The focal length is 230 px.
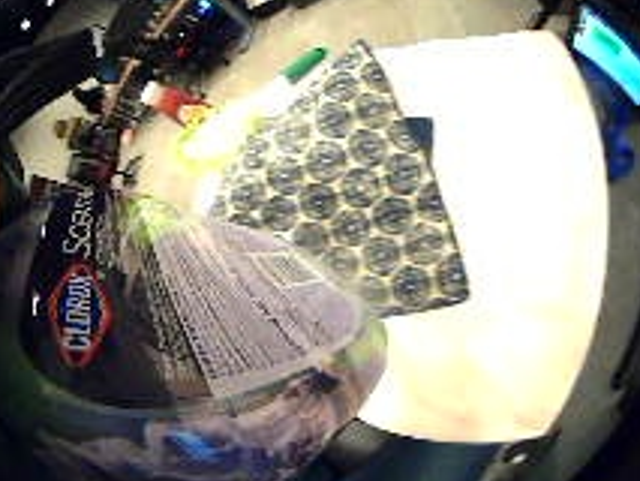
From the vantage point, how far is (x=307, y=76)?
0.970 ft

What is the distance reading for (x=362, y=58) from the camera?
0.19 m

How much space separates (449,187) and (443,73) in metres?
0.14

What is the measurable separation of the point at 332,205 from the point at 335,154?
4.8cm

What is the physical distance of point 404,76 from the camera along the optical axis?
0.736 feet

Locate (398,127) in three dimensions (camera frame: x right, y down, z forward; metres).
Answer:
(0.080, -0.105, 0.200)

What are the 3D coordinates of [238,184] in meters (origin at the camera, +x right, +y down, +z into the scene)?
(-0.081, -0.054, 0.213)

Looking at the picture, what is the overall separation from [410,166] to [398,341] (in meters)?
0.17

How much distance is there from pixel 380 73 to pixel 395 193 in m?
0.12

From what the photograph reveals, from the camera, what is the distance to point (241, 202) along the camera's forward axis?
217mm

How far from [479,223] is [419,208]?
0.199 ft

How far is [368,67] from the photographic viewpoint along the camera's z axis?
19.0 cm

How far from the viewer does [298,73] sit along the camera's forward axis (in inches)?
11.21

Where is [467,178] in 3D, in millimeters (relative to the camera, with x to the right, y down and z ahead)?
(146, -52, 198)

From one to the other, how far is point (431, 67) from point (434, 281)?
23.7cm

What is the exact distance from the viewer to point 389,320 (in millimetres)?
223

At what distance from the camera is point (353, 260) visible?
23.0 cm

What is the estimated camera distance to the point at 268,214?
22.2 centimetres
